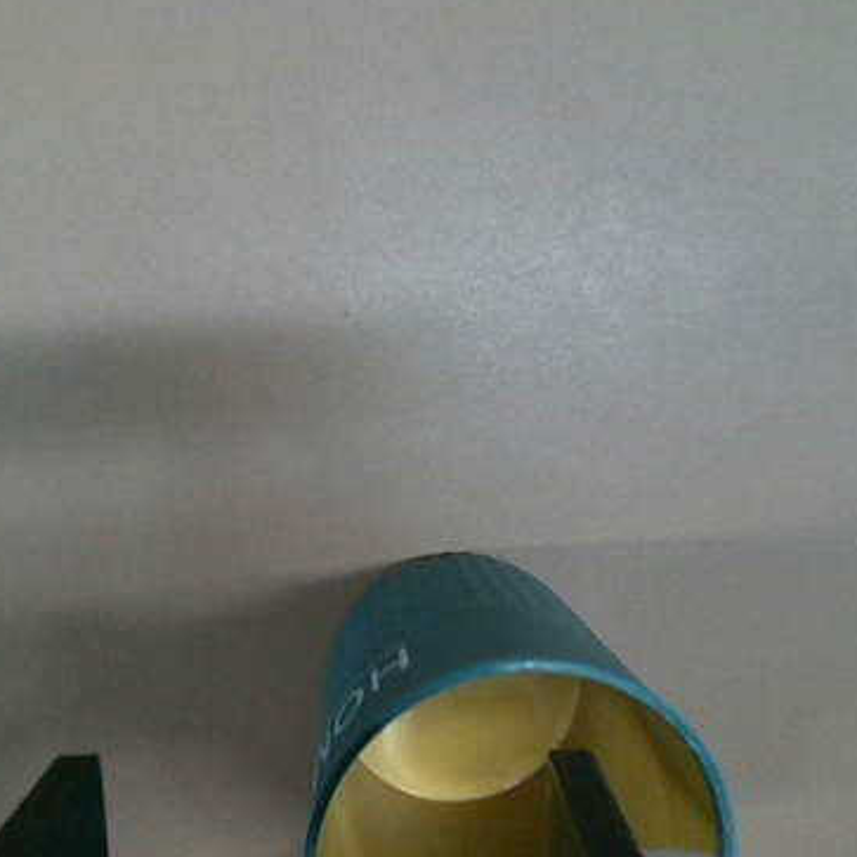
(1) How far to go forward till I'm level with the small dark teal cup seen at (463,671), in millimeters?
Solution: 11
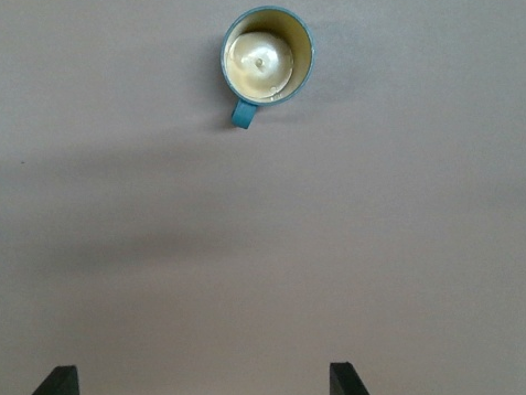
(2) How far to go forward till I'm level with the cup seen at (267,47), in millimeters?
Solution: 318
